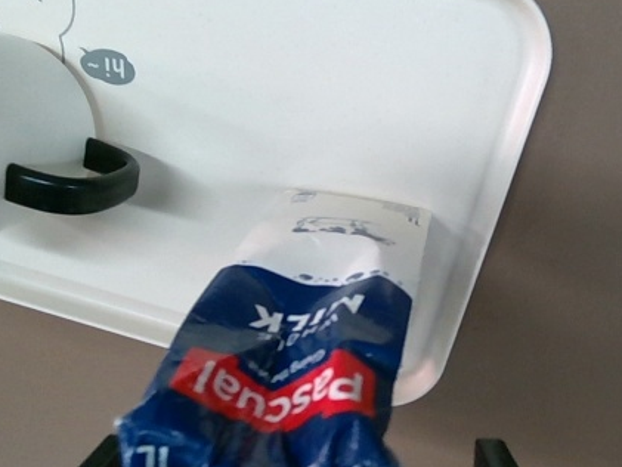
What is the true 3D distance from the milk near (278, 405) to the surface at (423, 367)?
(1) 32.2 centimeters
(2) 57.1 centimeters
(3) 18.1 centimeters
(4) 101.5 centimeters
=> 3
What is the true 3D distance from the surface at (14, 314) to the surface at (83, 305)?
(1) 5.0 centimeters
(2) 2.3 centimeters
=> 1
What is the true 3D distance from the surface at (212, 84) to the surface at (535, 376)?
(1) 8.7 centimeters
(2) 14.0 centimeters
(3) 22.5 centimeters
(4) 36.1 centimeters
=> 3
